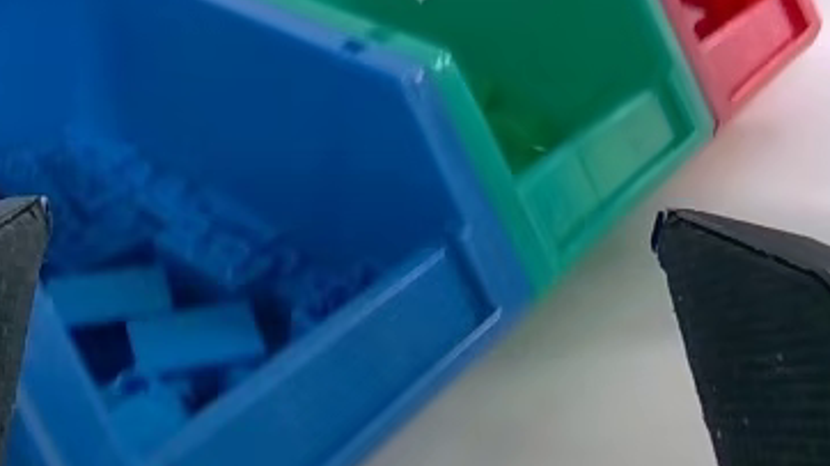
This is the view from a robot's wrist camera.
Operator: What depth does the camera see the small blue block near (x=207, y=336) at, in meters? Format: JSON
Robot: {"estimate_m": 0.224}
